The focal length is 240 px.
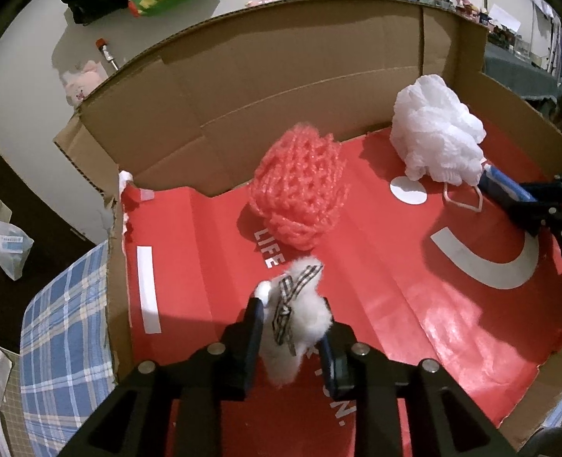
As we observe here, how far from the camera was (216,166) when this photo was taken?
0.18m

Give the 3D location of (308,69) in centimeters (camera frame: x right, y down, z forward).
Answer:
(1.9, -11.8, 14.6)

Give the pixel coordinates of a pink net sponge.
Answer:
[298,194]

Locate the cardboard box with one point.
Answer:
(248, 78)

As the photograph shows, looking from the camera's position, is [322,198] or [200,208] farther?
[200,208]

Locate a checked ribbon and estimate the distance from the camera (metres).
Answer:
(287, 305), 0.105 metres

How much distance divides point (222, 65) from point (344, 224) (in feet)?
0.46

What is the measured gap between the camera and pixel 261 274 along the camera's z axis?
156 mm

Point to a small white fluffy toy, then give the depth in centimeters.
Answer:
(306, 324), 9.4 centimeters

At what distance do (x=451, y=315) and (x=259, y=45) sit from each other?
0.21 m

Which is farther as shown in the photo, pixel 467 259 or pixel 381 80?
pixel 381 80

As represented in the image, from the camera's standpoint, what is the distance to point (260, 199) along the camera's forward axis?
139mm

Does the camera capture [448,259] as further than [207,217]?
No

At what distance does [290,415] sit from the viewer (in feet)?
0.33

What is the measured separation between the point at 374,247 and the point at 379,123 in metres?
0.14

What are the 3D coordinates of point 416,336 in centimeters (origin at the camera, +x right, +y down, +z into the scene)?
(7.9, 6.1, 11.0)

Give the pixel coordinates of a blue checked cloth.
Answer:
[64,324]

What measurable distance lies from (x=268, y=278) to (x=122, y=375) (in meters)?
0.11

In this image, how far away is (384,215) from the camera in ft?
0.52

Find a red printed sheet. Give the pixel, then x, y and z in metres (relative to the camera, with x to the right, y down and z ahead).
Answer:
[421, 286], at (0.088, 0.035, 0.125)

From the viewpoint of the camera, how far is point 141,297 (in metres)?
0.12

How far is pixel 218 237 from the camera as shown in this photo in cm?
17.6

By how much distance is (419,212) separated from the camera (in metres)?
0.15
